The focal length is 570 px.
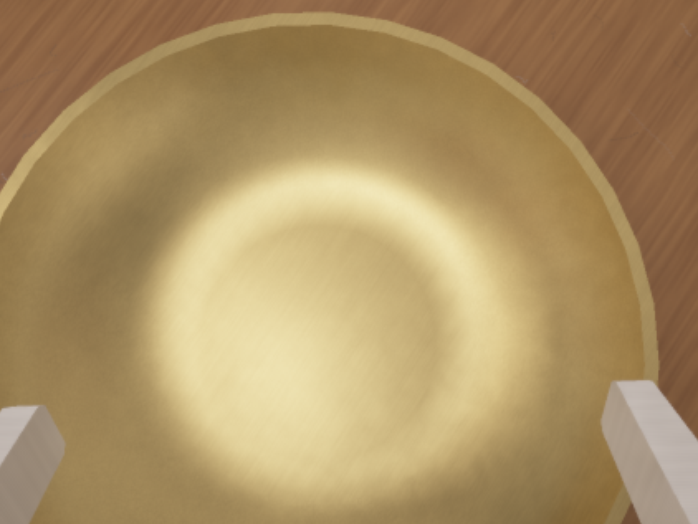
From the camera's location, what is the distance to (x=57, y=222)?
5.28 inches

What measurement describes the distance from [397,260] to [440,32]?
0.218 feet

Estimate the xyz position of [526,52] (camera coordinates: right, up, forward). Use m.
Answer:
(0.050, 0.059, 0.158)

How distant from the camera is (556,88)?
15.6cm

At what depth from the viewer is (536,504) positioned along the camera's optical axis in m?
0.13

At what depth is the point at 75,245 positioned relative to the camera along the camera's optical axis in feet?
0.45

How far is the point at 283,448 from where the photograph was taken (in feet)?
0.47

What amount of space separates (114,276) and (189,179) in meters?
0.03

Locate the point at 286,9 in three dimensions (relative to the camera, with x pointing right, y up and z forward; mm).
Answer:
(-17, 71, 162)

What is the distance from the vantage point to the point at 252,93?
0.14 m

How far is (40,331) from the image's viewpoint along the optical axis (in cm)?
13.4

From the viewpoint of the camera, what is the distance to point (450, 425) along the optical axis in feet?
0.47

